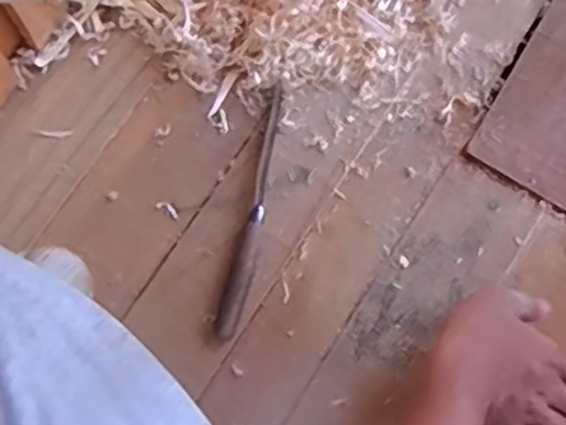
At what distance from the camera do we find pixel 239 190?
588 millimetres

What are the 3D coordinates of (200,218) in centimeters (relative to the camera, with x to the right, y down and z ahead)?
(-6.7, 0.5, 58.3)

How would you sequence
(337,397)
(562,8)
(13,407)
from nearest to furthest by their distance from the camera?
(13,407)
(337,397)
(562,8)

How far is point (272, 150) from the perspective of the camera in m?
0.593

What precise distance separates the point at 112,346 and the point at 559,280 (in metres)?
0.360

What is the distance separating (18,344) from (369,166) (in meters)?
0.334

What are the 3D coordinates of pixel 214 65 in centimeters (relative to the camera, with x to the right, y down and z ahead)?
(-5.8, -12.3, 60.5)

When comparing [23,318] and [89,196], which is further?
[89,196]

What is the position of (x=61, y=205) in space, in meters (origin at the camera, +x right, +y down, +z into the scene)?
(-0.180, -0.006, 0.583)

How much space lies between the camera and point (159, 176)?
590 millimetres

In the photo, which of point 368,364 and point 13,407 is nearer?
point 13,407

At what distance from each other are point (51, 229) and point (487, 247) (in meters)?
0.352

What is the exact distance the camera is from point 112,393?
385 millimetres

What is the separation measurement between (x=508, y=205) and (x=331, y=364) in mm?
193

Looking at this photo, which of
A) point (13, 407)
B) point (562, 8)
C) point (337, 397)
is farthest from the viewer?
point (562, 8)

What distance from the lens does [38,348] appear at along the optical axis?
363mm

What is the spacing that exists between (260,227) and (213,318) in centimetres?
8.1

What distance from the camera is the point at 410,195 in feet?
1.950

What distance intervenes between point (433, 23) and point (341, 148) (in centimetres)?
13.8

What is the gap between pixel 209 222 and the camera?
1.910 ft

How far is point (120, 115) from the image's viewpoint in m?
0.600

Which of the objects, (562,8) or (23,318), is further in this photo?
(562,8)

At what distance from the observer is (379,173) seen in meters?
0.599
